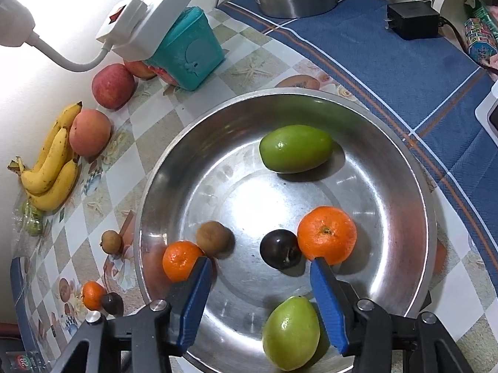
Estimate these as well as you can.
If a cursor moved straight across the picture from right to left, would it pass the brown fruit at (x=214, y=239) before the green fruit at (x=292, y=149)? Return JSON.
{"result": "no"}
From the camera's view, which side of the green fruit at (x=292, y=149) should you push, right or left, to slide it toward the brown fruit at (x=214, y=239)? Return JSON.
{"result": "right"}
